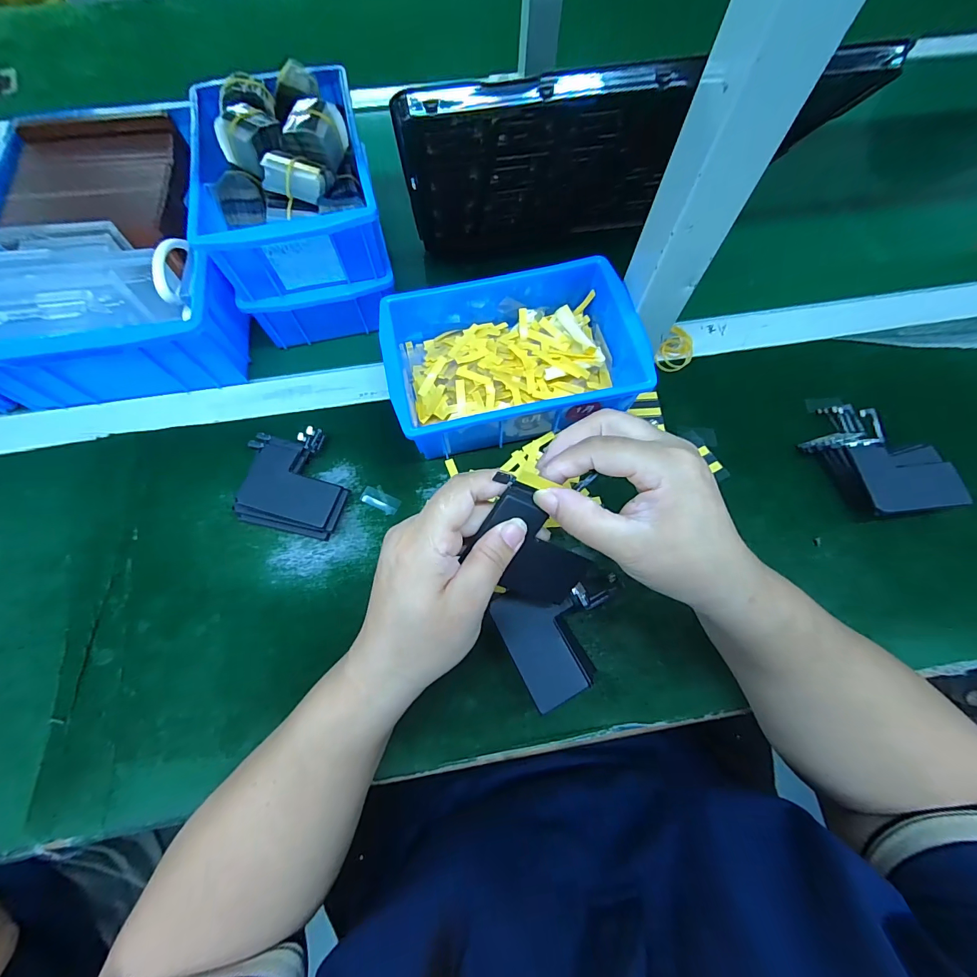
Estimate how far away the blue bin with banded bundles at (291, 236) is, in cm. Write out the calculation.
Endpoints: (312, 68), (310, 307)
Actual span ≈ 20.1 cm
Apparent span = √((312 − 310)² + (307 − 68)²) = 239 px
Focal length ≈ 410 px
Distance = focal length × actual span ÷ apparent span = 410 × 20.1 ÷ 239 = 34.5 cm
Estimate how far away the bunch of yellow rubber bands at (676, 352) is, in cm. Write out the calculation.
Endpoints: (675, 325), (675, 372)
Actual span ≈ 4.5 cm
Apparent span = 372 − 325 = 47 px
Distance = focal length × actual span ÷ apparent span = 410 × 4.5 ÷ 47 = 39.3 cm
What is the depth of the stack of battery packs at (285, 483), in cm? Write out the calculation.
Endpoints: (236, 494), (348, 493)
Actual span ≈ 9.3 cm
Apparent span = √((348 − 236)² + (494 − 493)²) = 112 px
Distance = focal length × actual span ÷ apparent span = 410 × 9.3 ÷ 112 = 34.0 cm
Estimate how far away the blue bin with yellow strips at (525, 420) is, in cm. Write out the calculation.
Endpoints: (386, 382), (645, 332)
Actual span ≈ 22.9 cm
Apparent span = √((645 − 386)² + (382 − 332)²) = 264 px
Distance = focal length × actual span ÷ apparent span = 410 × 22.9 ÷ 264 = 35.6 cm
